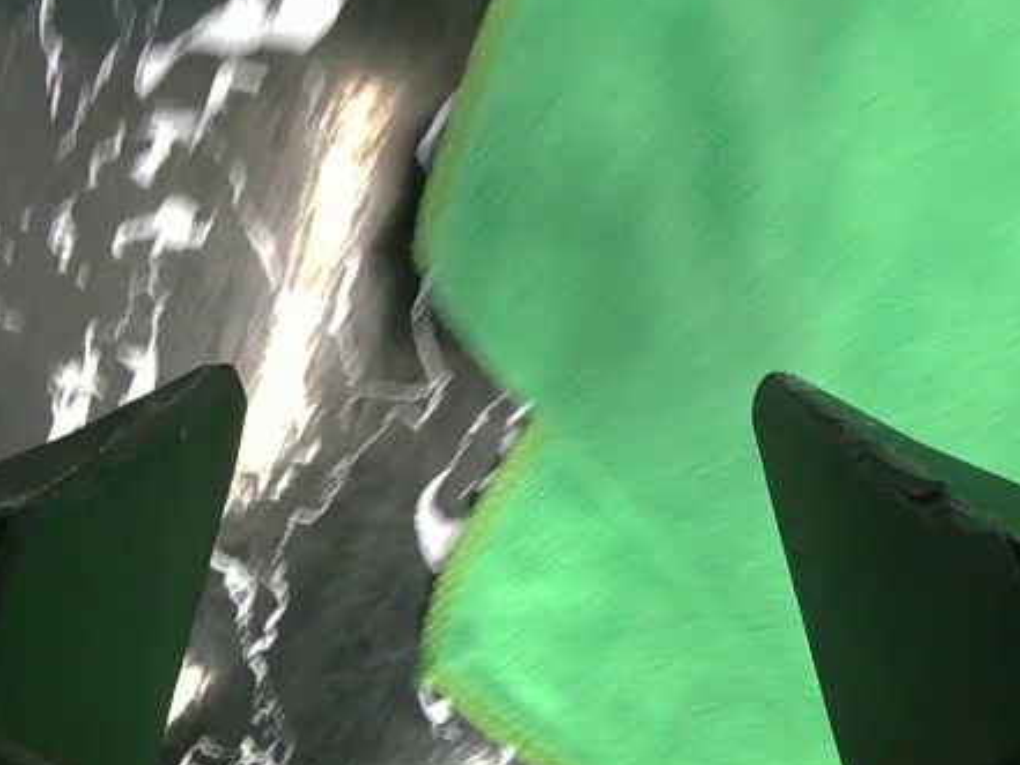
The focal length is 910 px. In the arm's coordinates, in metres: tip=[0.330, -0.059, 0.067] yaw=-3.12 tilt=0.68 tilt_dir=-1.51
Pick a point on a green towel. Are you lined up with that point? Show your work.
Green towel: pixel (940, 190)
Spot straight below the gripper: (509, 325)
Error right in the image ≈ 0.093 m
Error up in the image ≈ 0.032 m
Image right, in the arm's axes = (cos(yaw), sin(yaw)) = (cos(-3.12), sin(-3.12)) = (-1.000, -0.022)
Image up, in the arm's axes = (-sin(yaw), cos(yaw)) = (0.022, -1.000)
Move = error right × image right + error up × image up = 0.093 × (-1.000, -0.022) + 0.032 × (0.022, -1.000) = (-0.092, -0.034) m
Target = tip + move = (0.330, -0.059) + (-0.092, -0.034) = (0.238, -0.093) m
Length of the move = √((-0.092)² + (-0.034)²) = 0.098 m
Lined up (within 0.02 m)? 0.098 ≥ 0.02, so no
